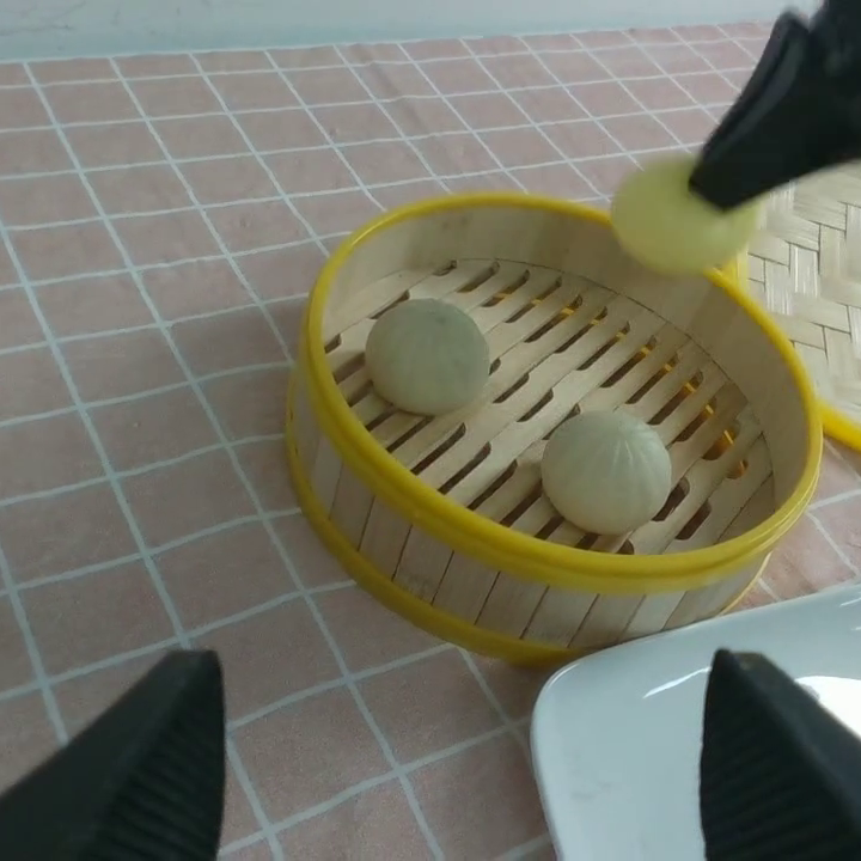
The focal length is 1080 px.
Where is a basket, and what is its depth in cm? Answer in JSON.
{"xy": [626, 339], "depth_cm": 51.8}
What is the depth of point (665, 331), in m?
0.525
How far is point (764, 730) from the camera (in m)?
0.098
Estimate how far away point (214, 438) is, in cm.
45.0
